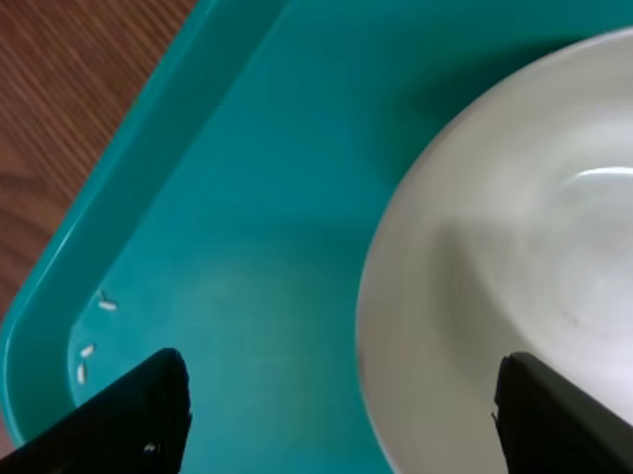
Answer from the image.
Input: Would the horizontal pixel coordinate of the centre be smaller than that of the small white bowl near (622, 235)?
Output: Yes.
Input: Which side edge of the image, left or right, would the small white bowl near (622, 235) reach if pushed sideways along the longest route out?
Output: Left.
